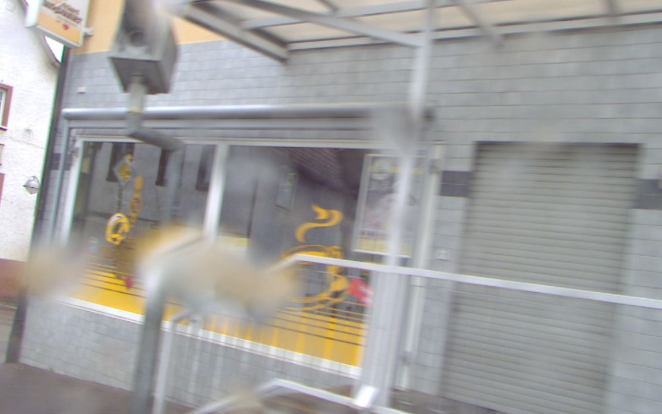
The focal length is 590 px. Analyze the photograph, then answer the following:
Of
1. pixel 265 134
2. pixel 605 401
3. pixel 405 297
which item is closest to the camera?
pixel 405 297

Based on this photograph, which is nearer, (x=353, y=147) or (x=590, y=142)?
(x=590, y=142)

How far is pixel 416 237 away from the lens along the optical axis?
4735mm

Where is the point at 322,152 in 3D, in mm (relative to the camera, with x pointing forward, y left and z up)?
(5979, 85, 516)

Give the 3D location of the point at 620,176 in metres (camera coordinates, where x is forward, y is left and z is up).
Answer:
(4.31, -2.14, 0.21)

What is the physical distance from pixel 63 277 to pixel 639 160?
21.5ft

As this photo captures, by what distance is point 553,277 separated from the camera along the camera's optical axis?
175 inches

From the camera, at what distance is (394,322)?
11.2 ft

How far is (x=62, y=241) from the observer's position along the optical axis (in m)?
7.50

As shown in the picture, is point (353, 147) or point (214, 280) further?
point (214, 280)

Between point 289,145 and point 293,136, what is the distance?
0.33 ft

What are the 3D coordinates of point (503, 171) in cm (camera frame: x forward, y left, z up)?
(479, -141, 27)

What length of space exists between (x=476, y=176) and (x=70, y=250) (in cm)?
524

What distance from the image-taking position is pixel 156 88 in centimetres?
454

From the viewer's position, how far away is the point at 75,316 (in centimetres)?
703

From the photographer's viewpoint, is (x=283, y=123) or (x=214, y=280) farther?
(x=214, y=280)

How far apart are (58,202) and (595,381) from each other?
20.8 ft

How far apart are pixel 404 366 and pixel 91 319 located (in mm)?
4020

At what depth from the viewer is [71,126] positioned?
7.46 m

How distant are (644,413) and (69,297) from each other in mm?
6371

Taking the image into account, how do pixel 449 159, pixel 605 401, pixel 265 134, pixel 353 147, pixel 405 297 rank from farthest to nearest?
pixel 265 134
pixel 353 147
pixel 449 159
pixel 605 401
pixel 405 297

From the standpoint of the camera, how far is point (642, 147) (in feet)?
13.9

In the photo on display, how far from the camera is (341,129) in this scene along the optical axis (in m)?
5.34
